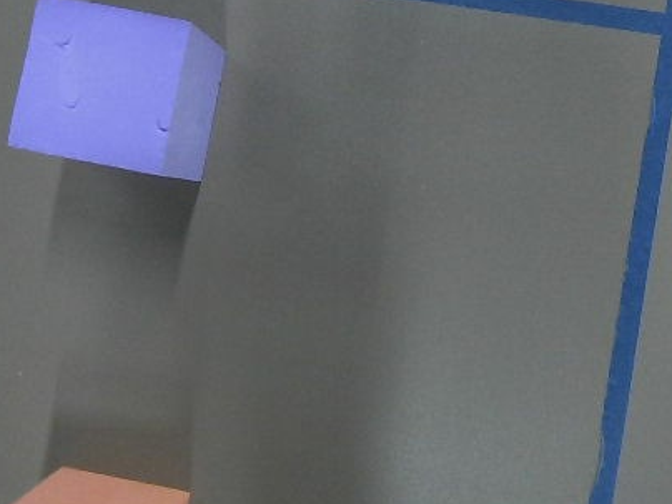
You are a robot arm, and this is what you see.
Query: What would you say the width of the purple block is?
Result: 7.9 centimeters
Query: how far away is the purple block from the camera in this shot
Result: 29.0 centimeters
